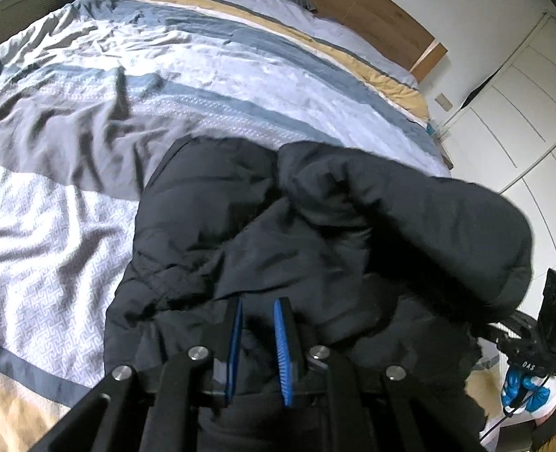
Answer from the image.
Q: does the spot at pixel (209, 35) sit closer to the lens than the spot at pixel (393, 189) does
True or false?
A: False.
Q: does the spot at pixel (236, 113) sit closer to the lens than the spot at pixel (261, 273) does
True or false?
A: False.
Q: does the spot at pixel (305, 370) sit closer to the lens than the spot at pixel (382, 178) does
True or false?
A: True.
